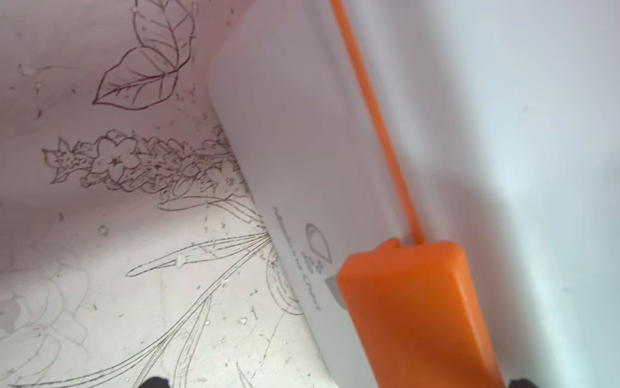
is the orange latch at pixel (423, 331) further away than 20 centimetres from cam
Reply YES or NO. NO
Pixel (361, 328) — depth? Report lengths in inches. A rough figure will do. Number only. 4
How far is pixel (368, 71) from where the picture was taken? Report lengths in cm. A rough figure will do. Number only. 9
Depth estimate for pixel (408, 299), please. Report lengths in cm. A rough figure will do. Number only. 9
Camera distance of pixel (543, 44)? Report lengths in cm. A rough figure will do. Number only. 9
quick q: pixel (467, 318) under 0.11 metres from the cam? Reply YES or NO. YES
